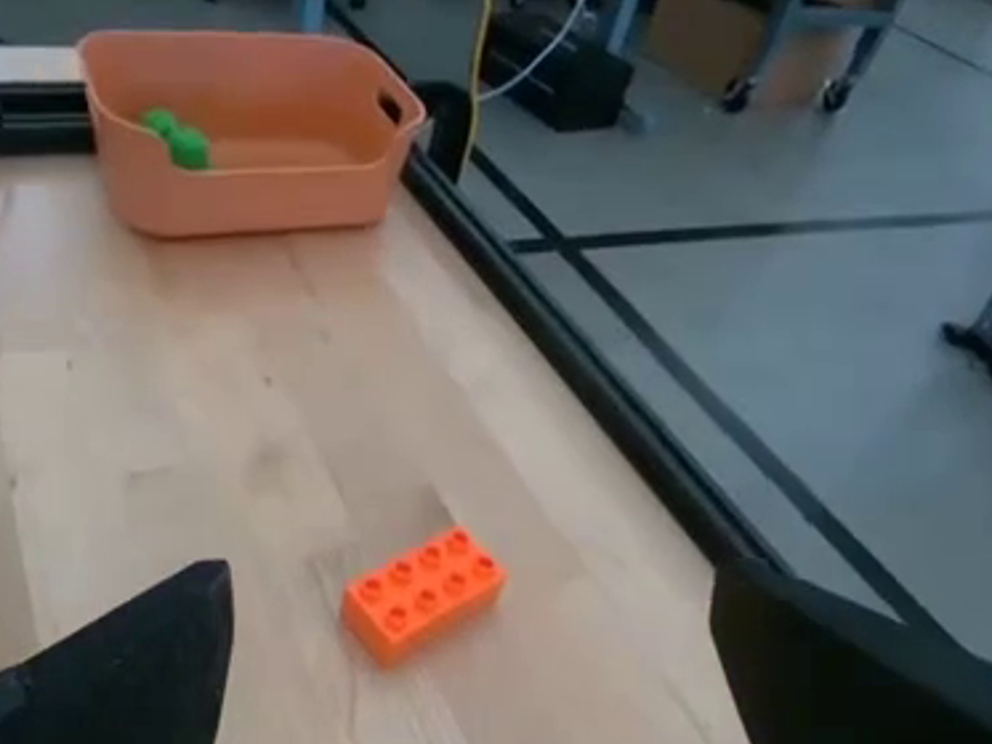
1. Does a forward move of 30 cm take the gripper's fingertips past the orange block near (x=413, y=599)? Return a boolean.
True
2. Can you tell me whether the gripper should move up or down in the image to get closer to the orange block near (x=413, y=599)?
Down
